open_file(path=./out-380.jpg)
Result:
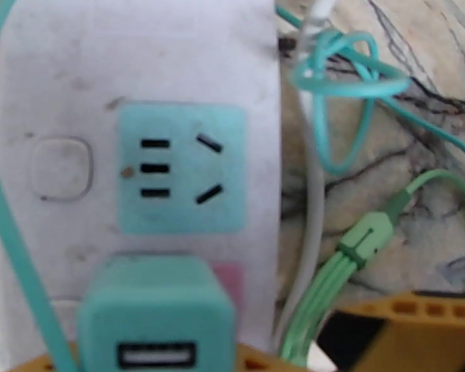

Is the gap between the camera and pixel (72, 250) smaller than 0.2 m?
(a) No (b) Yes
(b)

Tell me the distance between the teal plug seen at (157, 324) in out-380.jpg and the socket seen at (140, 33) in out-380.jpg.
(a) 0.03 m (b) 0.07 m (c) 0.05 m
(b)

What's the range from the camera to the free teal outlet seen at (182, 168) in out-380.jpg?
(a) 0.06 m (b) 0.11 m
(b)

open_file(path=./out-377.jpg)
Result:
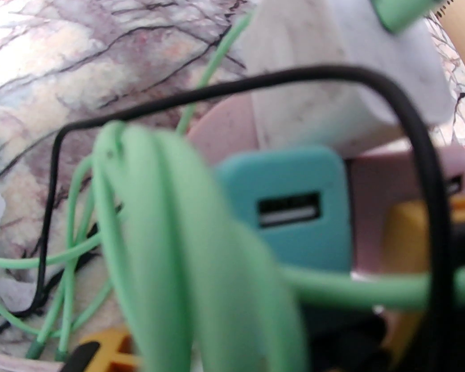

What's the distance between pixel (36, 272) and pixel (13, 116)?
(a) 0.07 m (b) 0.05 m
(a)

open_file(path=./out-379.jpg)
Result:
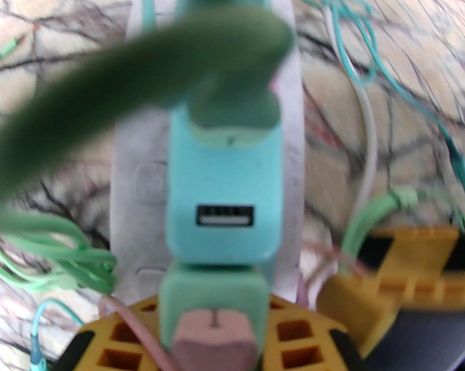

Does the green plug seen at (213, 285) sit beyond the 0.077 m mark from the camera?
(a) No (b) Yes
(a)

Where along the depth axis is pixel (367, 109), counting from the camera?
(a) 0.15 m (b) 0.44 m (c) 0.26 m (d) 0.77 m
(a)

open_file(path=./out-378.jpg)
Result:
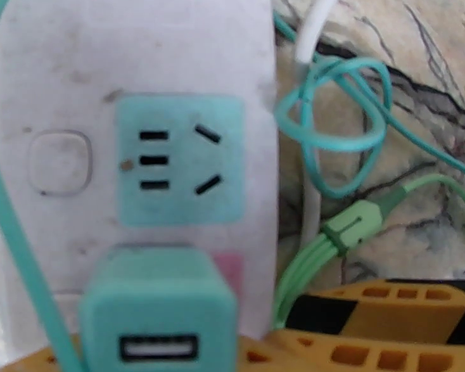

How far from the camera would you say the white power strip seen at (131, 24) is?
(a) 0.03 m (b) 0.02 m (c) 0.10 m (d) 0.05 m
(c)

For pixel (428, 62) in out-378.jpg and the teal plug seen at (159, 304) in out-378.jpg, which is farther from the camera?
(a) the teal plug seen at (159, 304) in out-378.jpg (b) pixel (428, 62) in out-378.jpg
(b)

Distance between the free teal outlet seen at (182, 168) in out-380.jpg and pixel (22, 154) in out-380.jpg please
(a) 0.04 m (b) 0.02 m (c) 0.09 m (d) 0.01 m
(a)

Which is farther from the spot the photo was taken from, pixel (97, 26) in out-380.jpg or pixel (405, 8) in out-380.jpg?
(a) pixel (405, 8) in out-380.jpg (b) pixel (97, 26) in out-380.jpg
(a)

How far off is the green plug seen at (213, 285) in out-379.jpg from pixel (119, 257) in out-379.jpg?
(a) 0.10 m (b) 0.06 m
(b)

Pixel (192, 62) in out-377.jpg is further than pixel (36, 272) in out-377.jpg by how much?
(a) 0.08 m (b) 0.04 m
(b)

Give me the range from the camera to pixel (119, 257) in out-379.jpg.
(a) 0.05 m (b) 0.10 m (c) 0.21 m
(b)

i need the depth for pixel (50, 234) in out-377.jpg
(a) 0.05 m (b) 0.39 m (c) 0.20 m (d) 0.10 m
(d)

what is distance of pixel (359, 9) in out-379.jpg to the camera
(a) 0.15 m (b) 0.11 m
(a)

